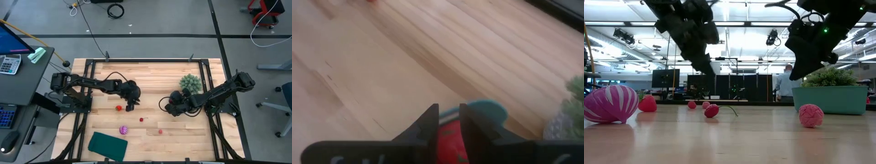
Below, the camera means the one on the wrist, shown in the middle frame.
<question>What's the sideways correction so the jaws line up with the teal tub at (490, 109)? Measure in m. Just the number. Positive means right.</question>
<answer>0.041</answer>
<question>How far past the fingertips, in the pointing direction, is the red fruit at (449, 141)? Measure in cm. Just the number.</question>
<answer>1.2</answer>
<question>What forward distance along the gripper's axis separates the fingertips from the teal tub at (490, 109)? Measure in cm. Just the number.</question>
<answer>2.9</answer>
